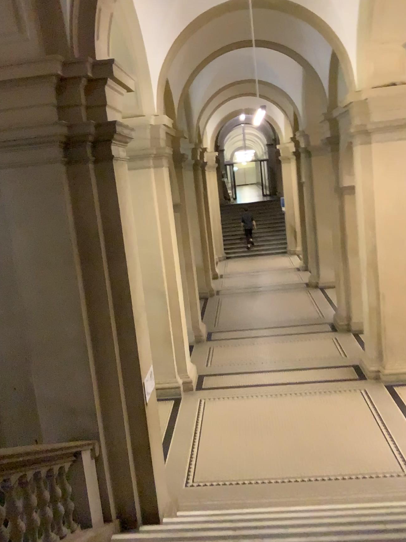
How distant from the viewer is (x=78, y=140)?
4.26 m

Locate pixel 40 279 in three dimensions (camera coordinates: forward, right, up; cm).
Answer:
(428, -138, -7)

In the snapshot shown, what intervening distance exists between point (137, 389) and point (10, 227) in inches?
74.6

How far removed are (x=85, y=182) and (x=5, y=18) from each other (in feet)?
4.58

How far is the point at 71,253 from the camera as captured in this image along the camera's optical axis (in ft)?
14.0

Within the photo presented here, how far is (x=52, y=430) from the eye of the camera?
4.55m

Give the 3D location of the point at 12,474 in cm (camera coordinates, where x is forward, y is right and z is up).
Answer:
(320, -120, -128)

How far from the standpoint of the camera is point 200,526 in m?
4.44

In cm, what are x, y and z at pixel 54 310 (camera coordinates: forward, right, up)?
(432, -127, -33)

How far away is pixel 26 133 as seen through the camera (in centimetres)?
405

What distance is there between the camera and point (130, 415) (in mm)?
4757

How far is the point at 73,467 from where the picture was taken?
13.4ft

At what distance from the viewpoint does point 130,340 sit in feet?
15.5

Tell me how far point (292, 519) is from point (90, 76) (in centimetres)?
416

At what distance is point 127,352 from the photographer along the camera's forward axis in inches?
186

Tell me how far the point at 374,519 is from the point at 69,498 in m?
2.50

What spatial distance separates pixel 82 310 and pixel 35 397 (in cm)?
91
